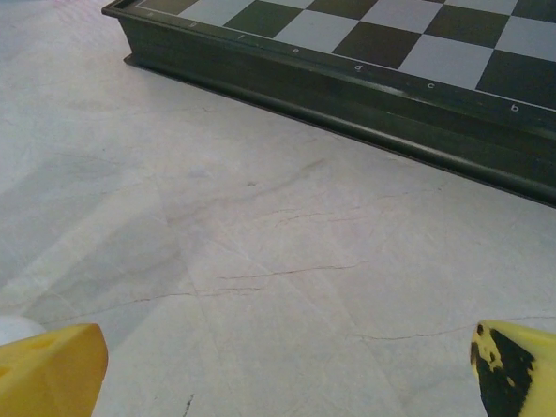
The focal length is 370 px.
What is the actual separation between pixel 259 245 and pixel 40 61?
0.275 m

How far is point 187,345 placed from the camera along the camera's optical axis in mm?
159

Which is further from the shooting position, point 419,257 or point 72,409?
point 419,257

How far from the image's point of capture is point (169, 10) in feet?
0.848

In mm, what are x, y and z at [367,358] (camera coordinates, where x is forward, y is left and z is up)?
(149, -36, -61)

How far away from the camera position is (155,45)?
26.5 cm

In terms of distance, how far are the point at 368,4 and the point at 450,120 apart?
0.363 ft

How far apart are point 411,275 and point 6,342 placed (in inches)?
6.92

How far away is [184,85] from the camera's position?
0.895 ft

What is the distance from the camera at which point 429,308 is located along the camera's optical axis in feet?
0.521

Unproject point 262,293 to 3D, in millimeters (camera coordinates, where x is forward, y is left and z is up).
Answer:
(170, 7, -39)

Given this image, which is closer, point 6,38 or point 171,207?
point 171,207

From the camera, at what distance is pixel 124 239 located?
195 millimetres

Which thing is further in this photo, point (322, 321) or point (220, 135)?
point (220, 135)

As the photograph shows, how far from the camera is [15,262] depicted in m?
0.192

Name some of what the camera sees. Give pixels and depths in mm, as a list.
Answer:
- chessboard (408, 53): 202 mm

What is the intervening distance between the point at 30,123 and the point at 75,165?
67mm

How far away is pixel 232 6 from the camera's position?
0.834ft
